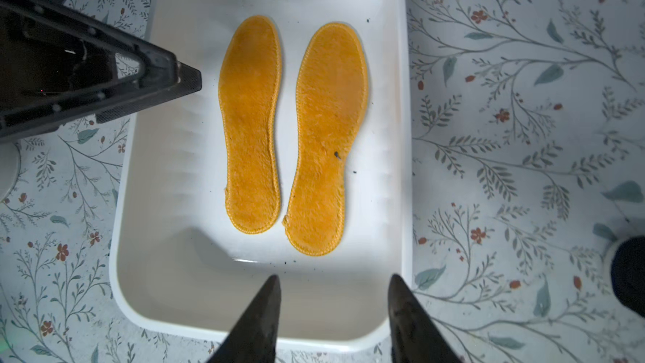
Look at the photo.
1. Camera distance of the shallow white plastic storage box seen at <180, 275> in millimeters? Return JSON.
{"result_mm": 226}
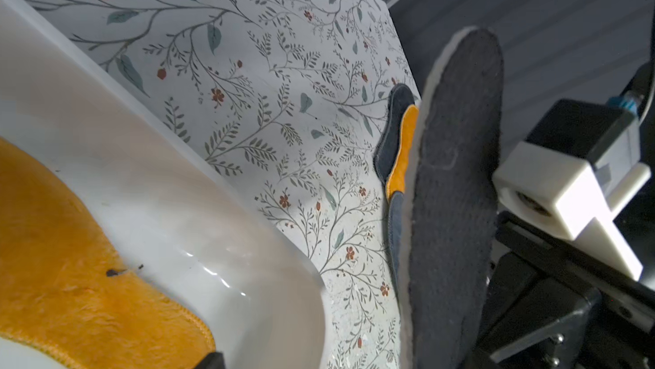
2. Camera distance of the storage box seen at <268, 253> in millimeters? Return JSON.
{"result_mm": 215}
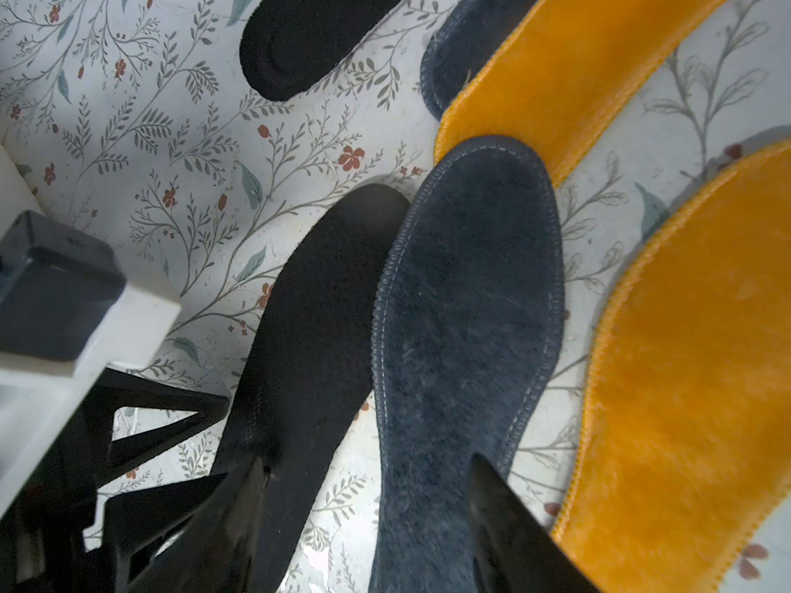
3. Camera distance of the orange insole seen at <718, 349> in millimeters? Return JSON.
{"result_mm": 130}
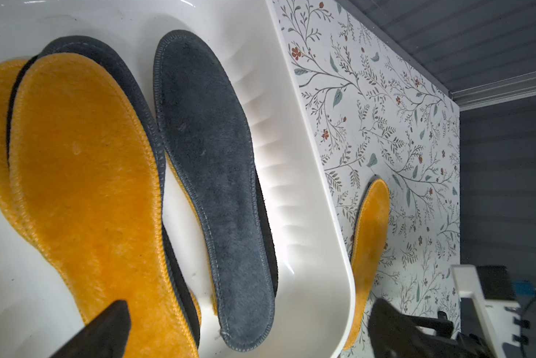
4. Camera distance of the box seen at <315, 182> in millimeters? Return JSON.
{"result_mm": 226}
